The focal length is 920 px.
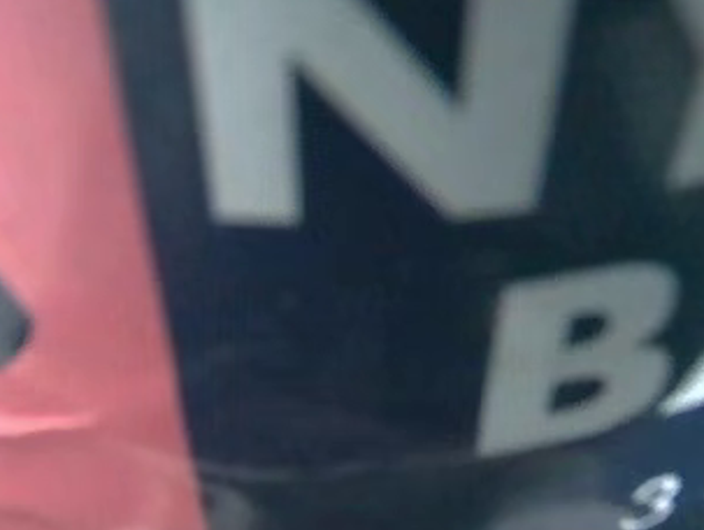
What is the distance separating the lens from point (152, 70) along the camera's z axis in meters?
0.041

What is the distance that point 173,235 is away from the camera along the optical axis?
0.047m

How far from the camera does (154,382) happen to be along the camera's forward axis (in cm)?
5.3

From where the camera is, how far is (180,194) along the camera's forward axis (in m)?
0.045

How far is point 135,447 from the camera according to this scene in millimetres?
56

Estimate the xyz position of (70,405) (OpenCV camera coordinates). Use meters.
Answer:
(-0.017, 0.009, 0.055)

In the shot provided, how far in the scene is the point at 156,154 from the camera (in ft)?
0.144

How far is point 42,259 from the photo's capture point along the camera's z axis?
0.160 ft

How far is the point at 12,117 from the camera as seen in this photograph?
44 millimetres

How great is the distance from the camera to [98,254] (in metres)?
0.048
